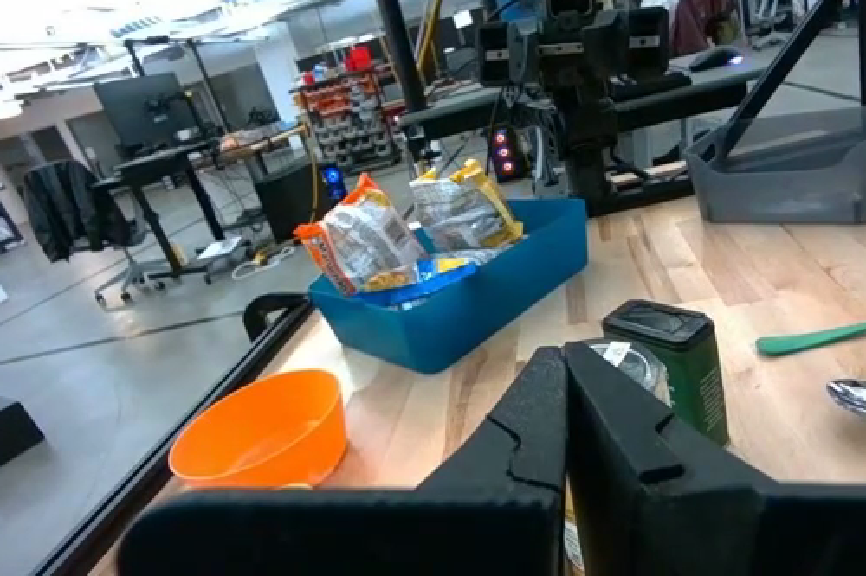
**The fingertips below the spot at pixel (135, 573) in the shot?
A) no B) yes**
A

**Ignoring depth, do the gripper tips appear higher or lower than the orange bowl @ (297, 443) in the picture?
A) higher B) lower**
A

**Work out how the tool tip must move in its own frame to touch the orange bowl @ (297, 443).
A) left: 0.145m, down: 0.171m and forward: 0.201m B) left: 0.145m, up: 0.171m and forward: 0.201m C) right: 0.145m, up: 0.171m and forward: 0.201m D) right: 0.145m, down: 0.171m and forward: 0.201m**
A

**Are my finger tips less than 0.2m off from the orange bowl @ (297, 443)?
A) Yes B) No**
B

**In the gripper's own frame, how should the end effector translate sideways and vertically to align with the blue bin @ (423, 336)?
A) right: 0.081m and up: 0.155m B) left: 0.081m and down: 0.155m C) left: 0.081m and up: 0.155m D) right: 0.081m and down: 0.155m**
B

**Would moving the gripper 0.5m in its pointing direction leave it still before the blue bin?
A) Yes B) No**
B

